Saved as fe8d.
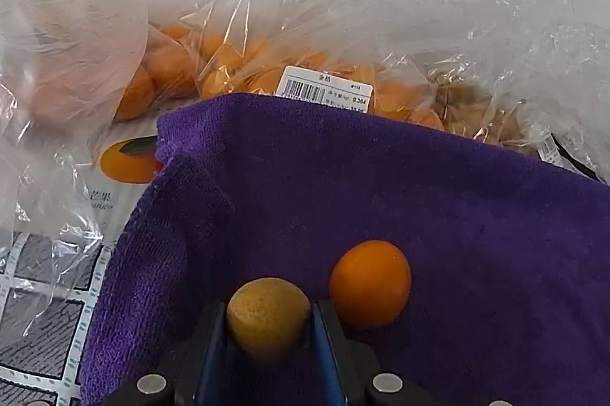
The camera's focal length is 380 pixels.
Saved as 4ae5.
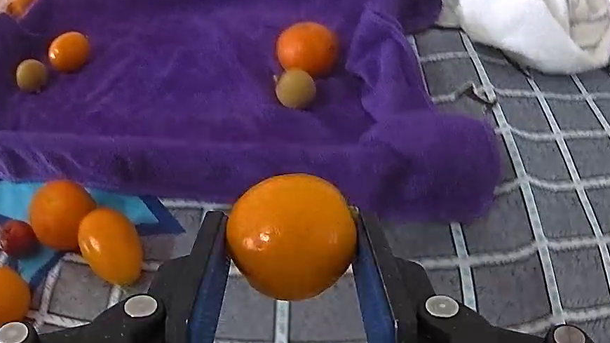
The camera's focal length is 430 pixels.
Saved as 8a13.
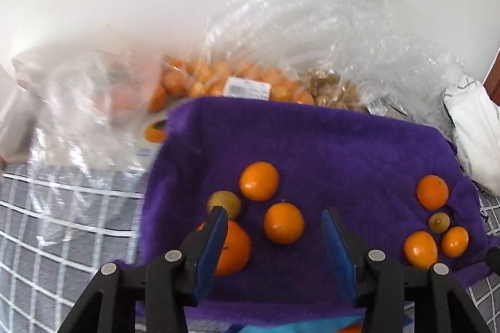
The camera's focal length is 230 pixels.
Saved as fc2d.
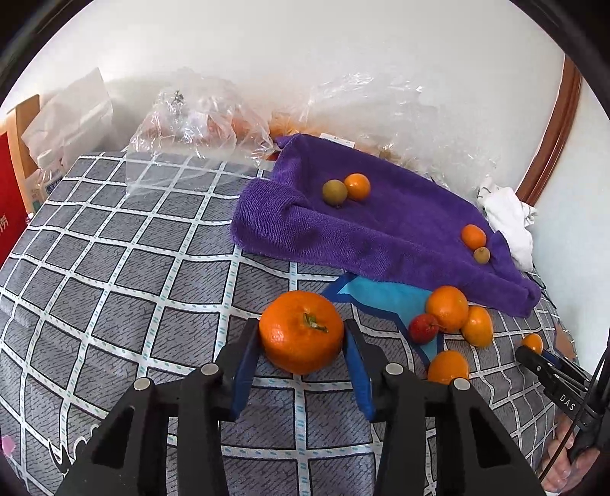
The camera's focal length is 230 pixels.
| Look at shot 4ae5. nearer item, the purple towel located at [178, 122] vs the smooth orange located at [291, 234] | The smooth orange |
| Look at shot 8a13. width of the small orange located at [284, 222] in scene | 3.2 centimetres |
